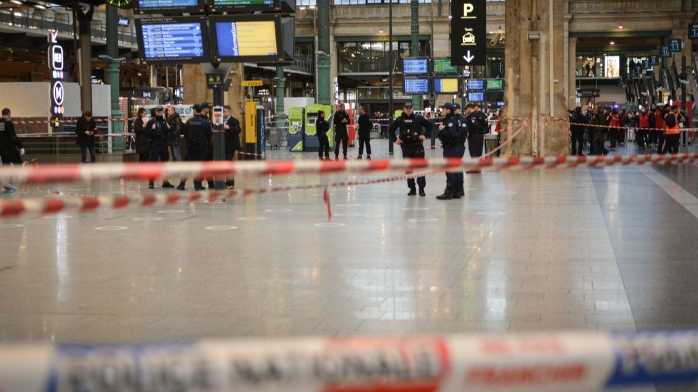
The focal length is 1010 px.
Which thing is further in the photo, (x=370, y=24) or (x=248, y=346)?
(x=370, y=24)

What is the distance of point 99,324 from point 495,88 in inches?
2106

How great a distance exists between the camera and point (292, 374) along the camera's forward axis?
8.79 feet

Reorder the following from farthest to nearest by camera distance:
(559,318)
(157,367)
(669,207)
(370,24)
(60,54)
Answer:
(370,24)
(60,54)
(669,207)
(559,318)
(157,367)

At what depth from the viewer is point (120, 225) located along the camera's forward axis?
45.8 ft

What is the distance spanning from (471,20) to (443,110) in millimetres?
13652

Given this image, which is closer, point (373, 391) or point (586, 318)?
point (373, 391)

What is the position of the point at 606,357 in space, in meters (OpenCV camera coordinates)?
(0.75, 0.47, 2.92)

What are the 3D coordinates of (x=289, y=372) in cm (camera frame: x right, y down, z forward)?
(-16, 47, 268)

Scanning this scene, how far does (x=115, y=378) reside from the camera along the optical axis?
2.55 metres

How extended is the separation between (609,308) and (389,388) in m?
5.29

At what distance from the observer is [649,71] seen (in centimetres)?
6444

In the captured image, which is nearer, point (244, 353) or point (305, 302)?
point (244, 353)

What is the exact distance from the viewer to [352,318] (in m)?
7.41

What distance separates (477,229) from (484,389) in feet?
33.3

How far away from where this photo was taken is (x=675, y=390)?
5.50 m

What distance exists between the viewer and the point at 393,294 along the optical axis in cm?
840

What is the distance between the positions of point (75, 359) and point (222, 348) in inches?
15.2

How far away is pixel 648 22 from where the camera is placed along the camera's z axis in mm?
73750

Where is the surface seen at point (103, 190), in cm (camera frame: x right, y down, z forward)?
(-494, -10, 2023)

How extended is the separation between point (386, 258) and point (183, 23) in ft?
31.7

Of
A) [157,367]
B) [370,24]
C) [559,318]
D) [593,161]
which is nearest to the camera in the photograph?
[157,367]

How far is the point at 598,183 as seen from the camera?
816 inches
